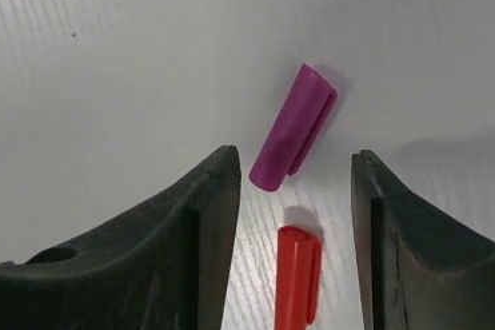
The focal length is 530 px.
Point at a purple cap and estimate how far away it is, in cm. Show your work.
Position in the image: (310, 99)
Edges: (266, 190), (321, 77)
Size in the image = √((321 − 266)² + (190 − 77)²) = 126 px
Actual size ≈ 4.1 cm
Depth = focal length × actual size / size in the image = 530 × 4.1 / 126 = 17.2 cm
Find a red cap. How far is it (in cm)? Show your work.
Position in the image: (298, 265)
Edges: (277, 287), (318, 289)
Size in the image = √((318 − 277)² + (289 − 287)²) = 41 px
Actual size ≈ 1.4 cm
Depth = focal length × actual size / size in the image = 530 × 1.4 / 41 = 18.1 cm
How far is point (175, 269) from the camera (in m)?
0.083
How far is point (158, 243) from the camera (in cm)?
8.0
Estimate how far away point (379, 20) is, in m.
0.165
